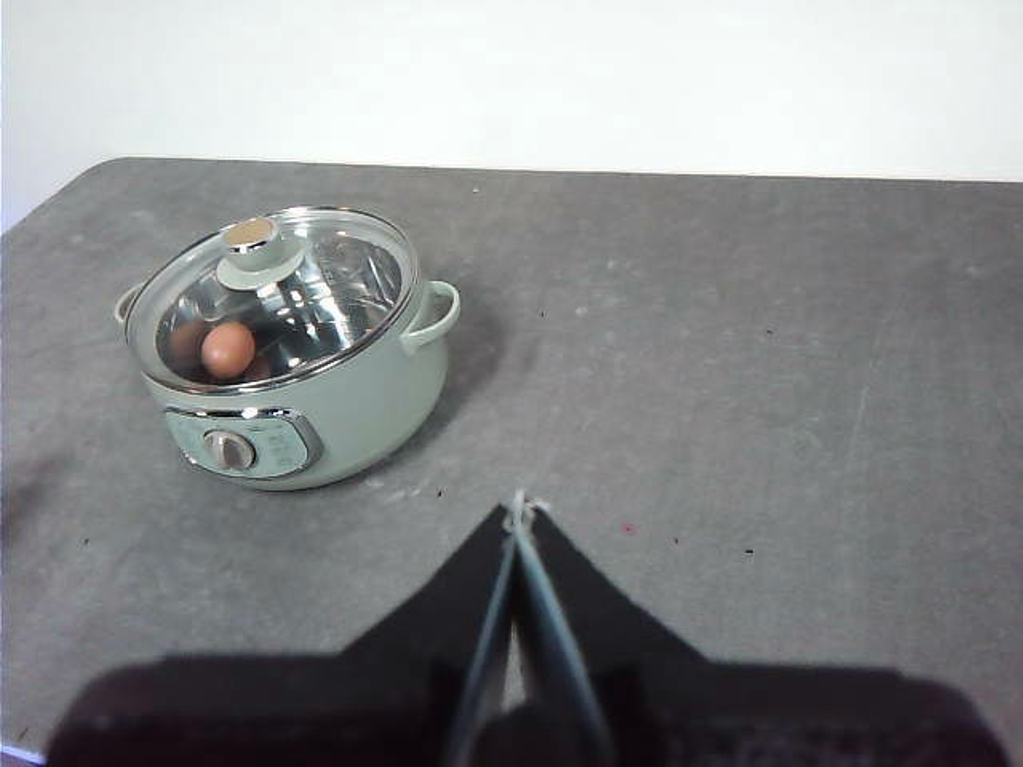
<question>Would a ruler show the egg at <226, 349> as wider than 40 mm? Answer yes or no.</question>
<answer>yes</answer>
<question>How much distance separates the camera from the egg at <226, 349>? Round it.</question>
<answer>about 25 in</answer>
